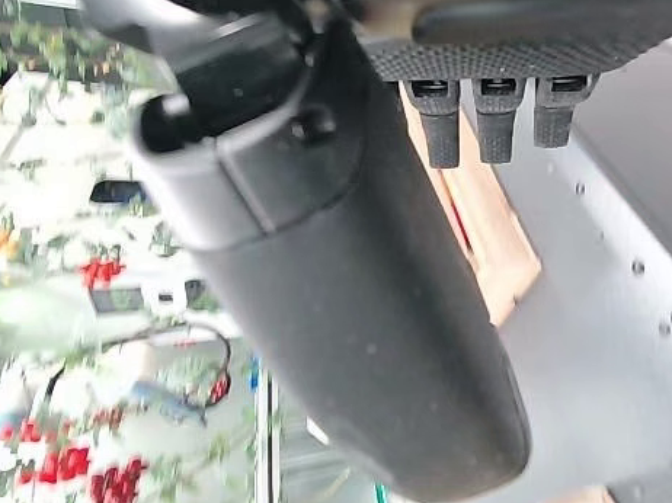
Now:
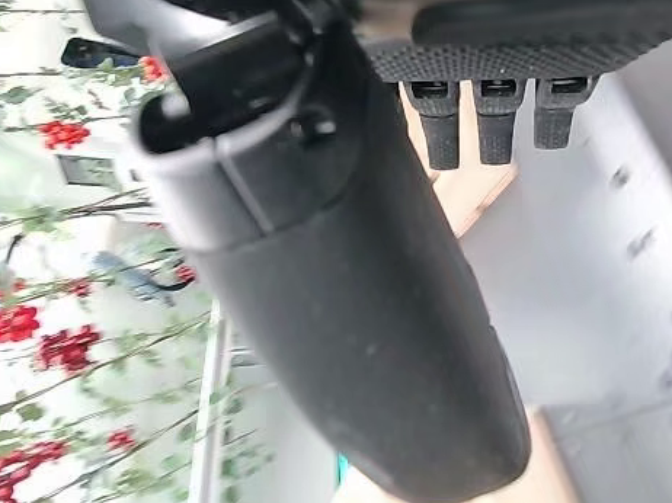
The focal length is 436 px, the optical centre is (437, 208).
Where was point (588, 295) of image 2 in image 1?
[632, 373]
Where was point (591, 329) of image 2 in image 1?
[641, 404]
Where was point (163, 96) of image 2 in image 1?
on the gripper
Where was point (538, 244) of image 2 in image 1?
[576, 328]
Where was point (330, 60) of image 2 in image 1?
on the gripper
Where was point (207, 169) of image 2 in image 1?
on the gripper
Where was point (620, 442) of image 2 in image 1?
out of view
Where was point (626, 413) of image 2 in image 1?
out of view
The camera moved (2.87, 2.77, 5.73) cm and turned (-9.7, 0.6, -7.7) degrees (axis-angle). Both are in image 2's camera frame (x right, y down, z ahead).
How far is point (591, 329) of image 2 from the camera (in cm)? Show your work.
Match in image 1: (641, 404)
Lens distortion: small
Corrected for the turn = (641, 404) rotated by (9.7, -0.6, 7.7) degrees = (602, 343)
Parallax in y = 343 - 329 = 14 px
Pixels from centre = 343 - 208 = 135 px
Depth = (focal length × move down - pixels from centre × move ahead) / parallax = (436 × 2.77 - 135 × 5.73) / 14 = (1207.72 - 773.55) / 14 = 434.17 / 14 = 31.0 cm
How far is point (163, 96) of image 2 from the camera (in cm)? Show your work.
Match in image 1: it moves with the camera, so can't triangulate
Depth ≈ 5.3 cm
